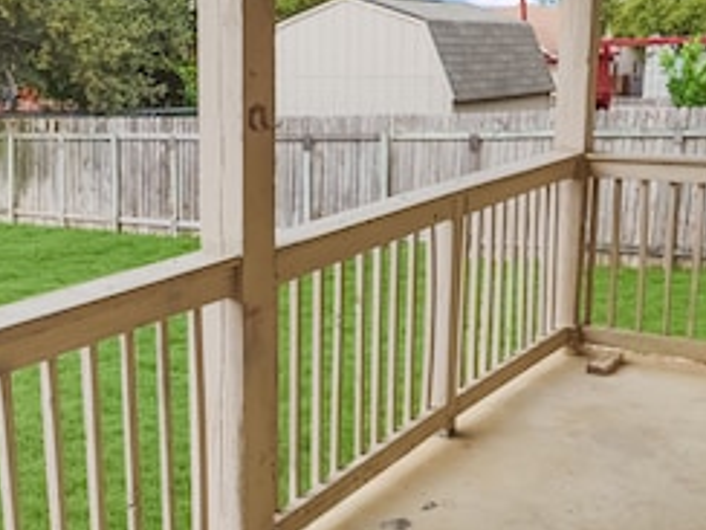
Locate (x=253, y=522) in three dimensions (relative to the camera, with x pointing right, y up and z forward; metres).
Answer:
(-0.25, -0.63, 2.51)

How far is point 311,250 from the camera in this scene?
2.67 m

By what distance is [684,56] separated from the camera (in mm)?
12208

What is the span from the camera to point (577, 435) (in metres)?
3.69

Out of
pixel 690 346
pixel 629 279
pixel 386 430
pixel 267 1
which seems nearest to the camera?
pixel 267 1

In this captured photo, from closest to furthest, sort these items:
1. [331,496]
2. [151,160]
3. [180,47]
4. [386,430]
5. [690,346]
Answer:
[331,496]
[386,430]
[690,346]
[151,160]
[180,47]

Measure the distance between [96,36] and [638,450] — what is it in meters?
11.6

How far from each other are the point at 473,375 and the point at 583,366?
0.78 metres

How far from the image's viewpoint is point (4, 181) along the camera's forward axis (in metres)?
10.7

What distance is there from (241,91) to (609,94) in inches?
615

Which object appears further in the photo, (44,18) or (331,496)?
(44,18)

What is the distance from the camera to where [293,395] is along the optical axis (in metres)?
2.68

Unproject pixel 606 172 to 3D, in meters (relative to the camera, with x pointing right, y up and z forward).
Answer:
(1.05, 0.39, 4.51)

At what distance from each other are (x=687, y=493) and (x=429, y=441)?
2.70 feet

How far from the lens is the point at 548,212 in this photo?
14.6 feet

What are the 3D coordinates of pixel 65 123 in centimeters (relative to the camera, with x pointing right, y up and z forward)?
(-308, 151, 1079)

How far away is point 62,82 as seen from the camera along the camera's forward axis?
1390 cm

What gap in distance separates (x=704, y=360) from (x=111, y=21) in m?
11.5

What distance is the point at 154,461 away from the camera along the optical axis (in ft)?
12.9

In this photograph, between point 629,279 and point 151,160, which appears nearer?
point 629,279

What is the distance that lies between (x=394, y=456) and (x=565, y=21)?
6.99 feet

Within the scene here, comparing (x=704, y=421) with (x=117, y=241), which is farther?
(x=117, y=241)

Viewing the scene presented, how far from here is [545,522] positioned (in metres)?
3.00
